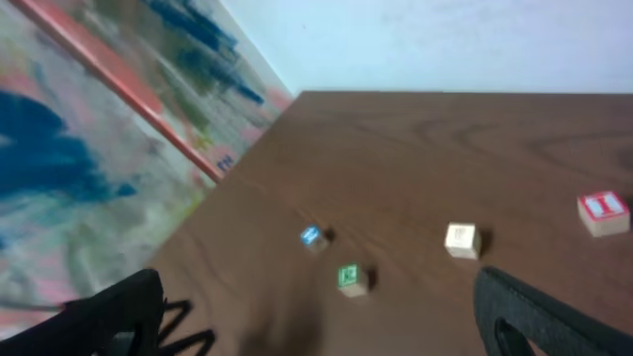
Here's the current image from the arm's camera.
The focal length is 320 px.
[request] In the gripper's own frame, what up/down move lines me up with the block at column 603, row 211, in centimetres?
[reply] Down by 8.7 centimetres.
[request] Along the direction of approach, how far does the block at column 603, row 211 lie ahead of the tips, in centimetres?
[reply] Approximately 19.6 centimetres.
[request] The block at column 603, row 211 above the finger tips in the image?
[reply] Yes.
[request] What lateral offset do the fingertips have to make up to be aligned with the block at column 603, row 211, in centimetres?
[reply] Right by 27.9 centimetres.
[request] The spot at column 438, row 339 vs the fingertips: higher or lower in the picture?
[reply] Lower.
